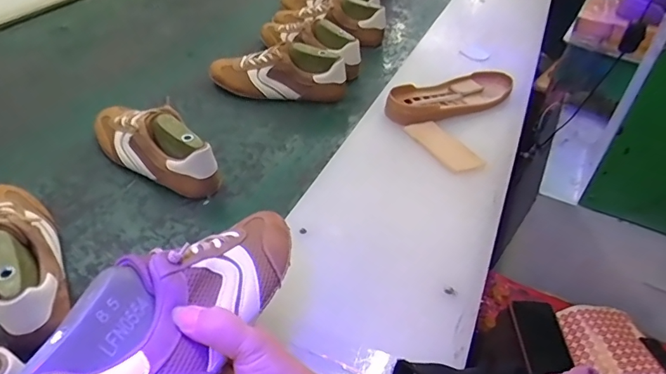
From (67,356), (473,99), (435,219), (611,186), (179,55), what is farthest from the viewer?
(179,55)

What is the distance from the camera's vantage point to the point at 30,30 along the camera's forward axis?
1079 mm

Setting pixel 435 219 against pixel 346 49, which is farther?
pixel 346 49

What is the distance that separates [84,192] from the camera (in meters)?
0.685

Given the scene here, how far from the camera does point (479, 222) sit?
57.8 centimetres

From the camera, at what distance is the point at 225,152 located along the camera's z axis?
2.547ft

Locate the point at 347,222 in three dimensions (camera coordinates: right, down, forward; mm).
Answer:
(18, 44, 580)

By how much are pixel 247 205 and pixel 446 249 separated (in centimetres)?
29.7

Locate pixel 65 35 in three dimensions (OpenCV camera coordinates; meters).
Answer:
(-0.657, -0.374, 1.142)

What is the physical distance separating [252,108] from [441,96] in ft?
1.153

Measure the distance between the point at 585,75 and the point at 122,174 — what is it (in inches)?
35.96

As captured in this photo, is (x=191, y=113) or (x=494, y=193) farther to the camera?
(x=191, y=113)

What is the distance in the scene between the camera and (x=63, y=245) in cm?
60.3

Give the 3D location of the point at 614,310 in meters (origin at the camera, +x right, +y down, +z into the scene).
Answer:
(0.493, 0.216, 0.814)

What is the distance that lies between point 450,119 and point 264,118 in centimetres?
33.3

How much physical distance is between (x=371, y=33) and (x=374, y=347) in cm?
85.0

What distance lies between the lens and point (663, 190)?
2.315ft

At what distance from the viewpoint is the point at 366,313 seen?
0.477 metres

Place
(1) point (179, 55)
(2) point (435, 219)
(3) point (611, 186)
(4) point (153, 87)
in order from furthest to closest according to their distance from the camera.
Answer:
(1) point (179, 55) → (4) point (153, 87) → (3) point (611, 186) → (2) point (435, 219)

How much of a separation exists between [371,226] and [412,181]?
0.105 metres

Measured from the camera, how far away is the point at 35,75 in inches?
36.92

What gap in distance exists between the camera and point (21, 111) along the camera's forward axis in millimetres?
831

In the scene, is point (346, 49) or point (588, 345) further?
point (346, 49)
